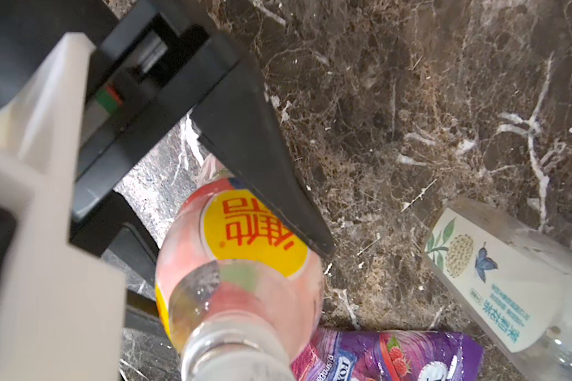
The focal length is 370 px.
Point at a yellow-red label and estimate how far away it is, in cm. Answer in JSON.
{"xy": [245, 233], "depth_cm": 12.7}
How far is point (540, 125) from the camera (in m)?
0.276
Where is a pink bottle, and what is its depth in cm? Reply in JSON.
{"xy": [238, 274], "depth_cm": 11.9}
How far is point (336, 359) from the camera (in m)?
0.305
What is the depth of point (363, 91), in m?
0.271
